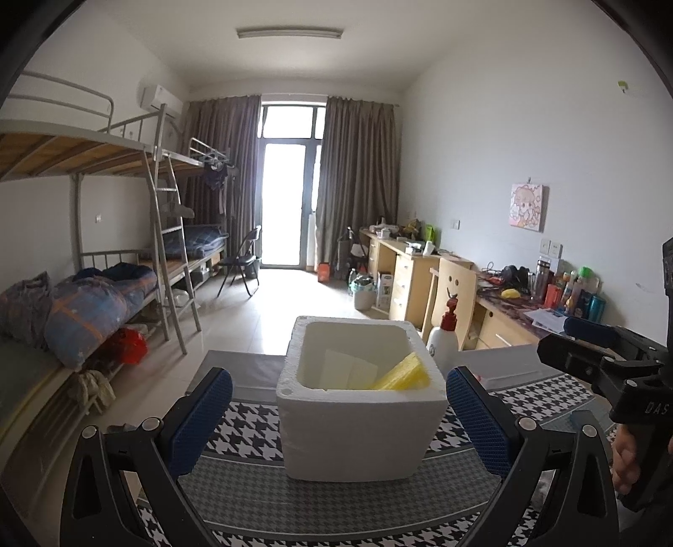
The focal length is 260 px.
Pixel (168, 211) closer than the black-and-white houndstooth cloth located at (253, 434)?
Answer: No
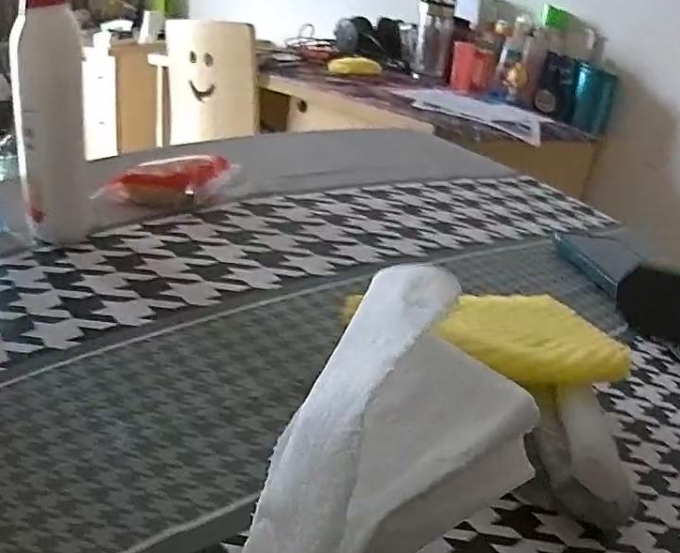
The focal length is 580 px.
The white pump bottle located at (48, 106) closer than the crumpled white tissue located at (353, 453)?
Answer: No
